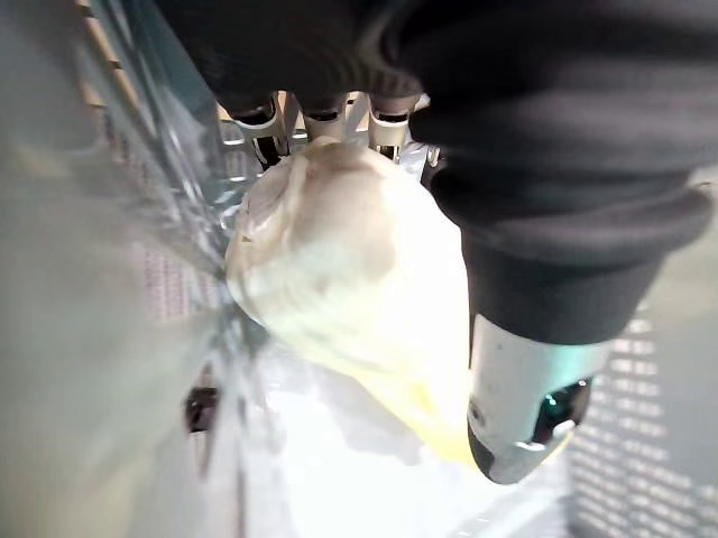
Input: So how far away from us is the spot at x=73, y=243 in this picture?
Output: approx. 8 cm
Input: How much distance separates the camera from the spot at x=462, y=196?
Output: approx. 6 cm
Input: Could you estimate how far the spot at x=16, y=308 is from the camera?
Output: approx. 6 cm
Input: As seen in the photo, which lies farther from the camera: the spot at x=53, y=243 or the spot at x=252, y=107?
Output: the spot at x=252, y=107
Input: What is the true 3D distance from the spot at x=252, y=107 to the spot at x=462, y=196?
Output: approx. 9 cm
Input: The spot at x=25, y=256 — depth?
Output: approx. 6 cm
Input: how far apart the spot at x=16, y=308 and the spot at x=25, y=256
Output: approx. 1 cm
